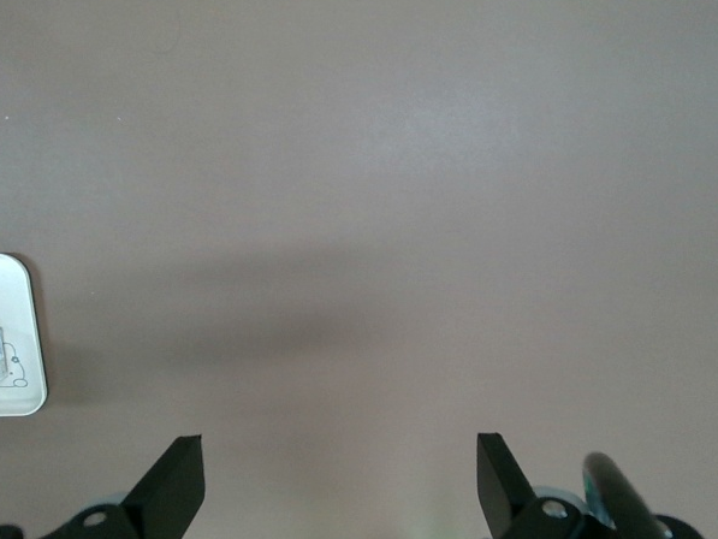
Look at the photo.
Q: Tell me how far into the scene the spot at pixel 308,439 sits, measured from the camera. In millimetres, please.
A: Approx. 639 mm
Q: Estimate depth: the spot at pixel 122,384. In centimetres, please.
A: Approx. 62.9 cm
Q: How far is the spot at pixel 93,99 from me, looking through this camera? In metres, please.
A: Approx. 0.560 m
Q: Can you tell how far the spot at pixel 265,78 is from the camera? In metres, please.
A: Approx. 0.551 m
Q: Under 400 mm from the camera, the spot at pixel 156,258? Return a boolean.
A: False
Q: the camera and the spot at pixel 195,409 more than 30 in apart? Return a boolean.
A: False
